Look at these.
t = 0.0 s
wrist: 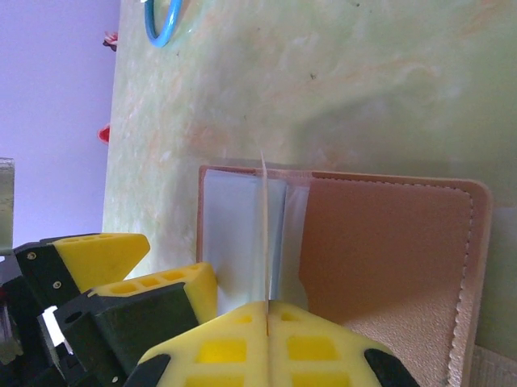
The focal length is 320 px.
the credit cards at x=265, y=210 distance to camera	14.2 centimeters
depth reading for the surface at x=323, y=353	7.0 centimeters
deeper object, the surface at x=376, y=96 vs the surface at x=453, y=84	The surface at x=376, y=96
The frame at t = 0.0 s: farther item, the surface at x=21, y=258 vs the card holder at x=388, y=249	The surface at x=21, y=258
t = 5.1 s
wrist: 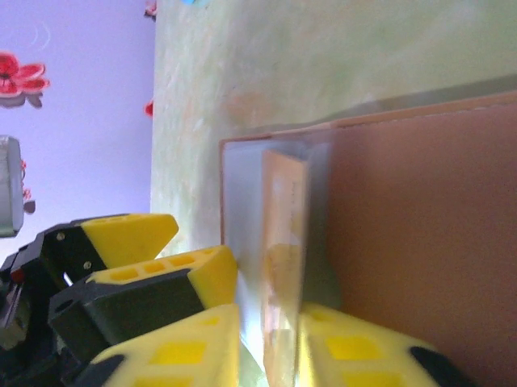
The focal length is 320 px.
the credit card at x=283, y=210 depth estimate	11.0 centimeters
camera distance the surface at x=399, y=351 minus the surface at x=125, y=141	-51.9 centimeters
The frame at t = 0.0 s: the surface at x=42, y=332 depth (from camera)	14.7 centimeters
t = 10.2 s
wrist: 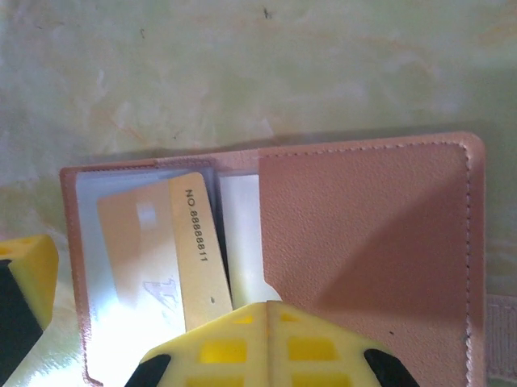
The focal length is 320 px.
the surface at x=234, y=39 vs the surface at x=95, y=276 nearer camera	The surface at x=234, y=39
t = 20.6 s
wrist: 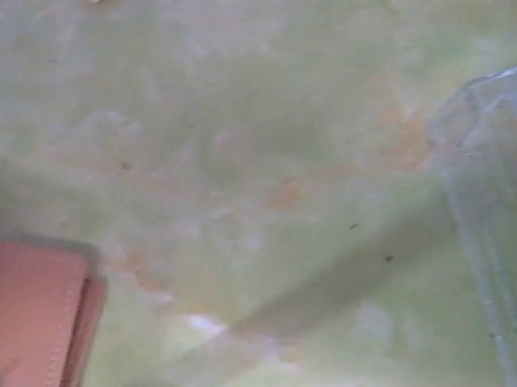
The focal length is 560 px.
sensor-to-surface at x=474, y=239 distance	20.6 centimeters
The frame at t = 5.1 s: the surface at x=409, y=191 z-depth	7.7 centimeters
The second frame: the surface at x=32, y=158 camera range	52.5 centimeters
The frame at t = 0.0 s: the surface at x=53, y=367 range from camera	12.5 centimeters
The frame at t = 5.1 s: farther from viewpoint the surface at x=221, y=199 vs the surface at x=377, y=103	The surface at x=221, y=199
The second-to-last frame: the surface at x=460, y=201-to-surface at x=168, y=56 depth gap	3.8 centimeters
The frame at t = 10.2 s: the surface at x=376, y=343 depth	6.6 centimeters
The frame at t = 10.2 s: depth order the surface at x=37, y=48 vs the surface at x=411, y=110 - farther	The surface at x=37, y=48
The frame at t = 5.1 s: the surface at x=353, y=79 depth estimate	9.7 centimeters
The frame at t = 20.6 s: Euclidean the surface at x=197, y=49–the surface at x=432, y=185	10.7 centimeters
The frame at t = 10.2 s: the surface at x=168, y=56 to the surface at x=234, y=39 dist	2.9 centimeters
